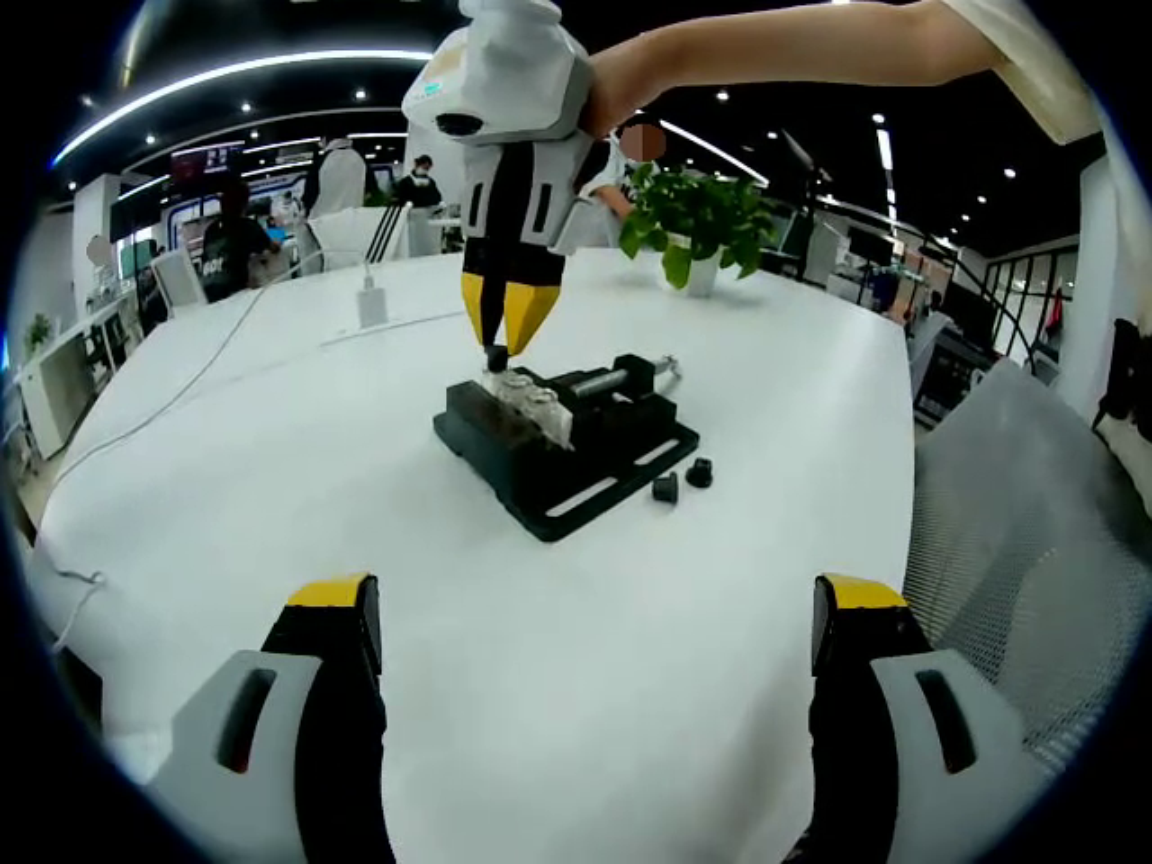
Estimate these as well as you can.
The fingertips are 1.7 inches off the table.
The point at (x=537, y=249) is 5.1 inches above the table.
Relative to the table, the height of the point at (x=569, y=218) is 5.8 inches.
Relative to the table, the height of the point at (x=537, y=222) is 5.7 inches.
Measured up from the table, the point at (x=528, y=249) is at 5.1 inches.
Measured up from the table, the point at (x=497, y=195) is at 6.2 inches.
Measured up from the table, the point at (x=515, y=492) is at 0.6 inches.
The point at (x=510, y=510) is 0.0 inches above the table.
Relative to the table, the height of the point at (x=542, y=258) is 4.9 inches.
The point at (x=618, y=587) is 0.0 inches above the table.
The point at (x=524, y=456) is 1.5 inches above the table.
